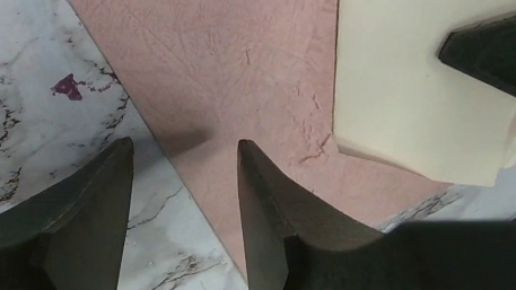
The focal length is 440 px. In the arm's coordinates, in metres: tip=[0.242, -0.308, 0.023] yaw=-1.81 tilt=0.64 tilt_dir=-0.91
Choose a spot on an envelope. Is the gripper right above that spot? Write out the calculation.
Envelope: pixel (222, 43)
Going straight down, the gripper lands at: (172, 137)
Offset right in the image ≈ 0.019 m
Offset up in the image ≈ 0.032 m
Image right, in the arm's axes = (cos(yaw), sin(yaw)) = (cos(-1.81), sin(-1.81)) = (-0.237, -0.972)
Image up, in the arm's axes = (-sin(yaw), cos(yaw)) = (0.972, -0.237)
Move = offset right × image right + offset up × image up = 0.019 × (-0.237, -0.972) + 0.032 × (0.972, -0.237) = (0.027, -0.026) m
Target = tip + move = (0.242, -0.308) + (0.027, -0.026) = (0.269, -0.334) m
Length of the move = √(0.027² + (-0.026)²) = 0.037 m
Lined up (within 0.02 m)? 0.037 ≥ 0.02, so no
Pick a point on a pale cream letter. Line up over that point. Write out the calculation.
Pale cream letter: pixel (426, 32)
Going straight down, the gripper lands at: (172, 137)
Offset right in the image ≈ 0.103 m
Offset up in the image ≈ 0.031 m
Image right, in the arm's axes = (cos(yaw), sin(yaw)) = (cos(-1.81), sin(-1.81)) = (-0.237, -0.972)
Image up, in the arm's axes = (-sin(yaw), cos(yaw)) = (0.972, -0.237)
Move = offset right × image right + offset up × image up = 0.103 × (-0.237, -0.972) + 0.031 × (0.972, -0.237) = (0.006, -0.107) m
Target = tip + move = (0.242, -0.308) + (0.006, -0.107) = (0.248, -0.415) m
Length of the move = √(0.006² + (-0.107)²) = 0.107 m
Lined up already (within 0.02 m)? 0.107 ≥ 0.02, so no
